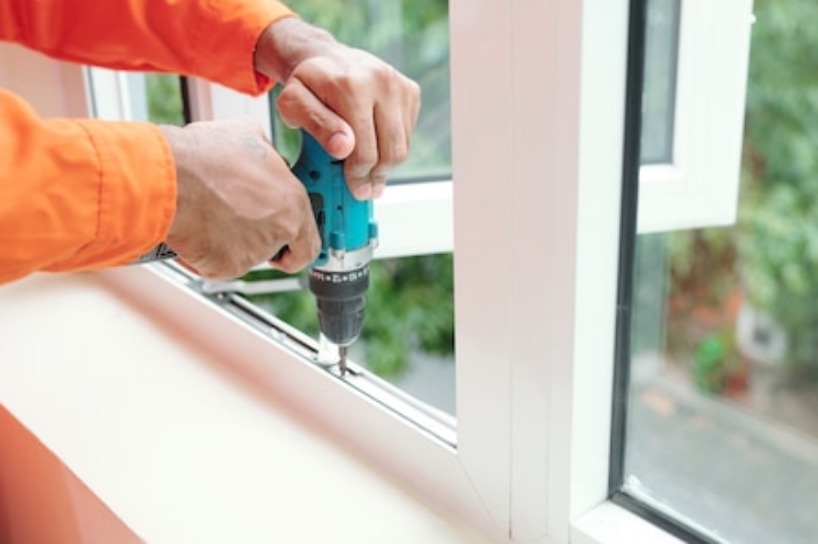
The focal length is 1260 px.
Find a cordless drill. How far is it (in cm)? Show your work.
Position in the image: (337, 247)
Opposite edges: (309, 135), (346, 372)
Size in pixels = sqrt((346 - 309)^2 + (372 - 135)^2) = 240 px
Real size ≈ 18.0 cm
Depth = focal length * real size / size in pixels = 1260 * 18.0 / 240 = 94.5 cm
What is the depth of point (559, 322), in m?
0.891
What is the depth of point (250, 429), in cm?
114.3
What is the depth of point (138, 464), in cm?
108.6
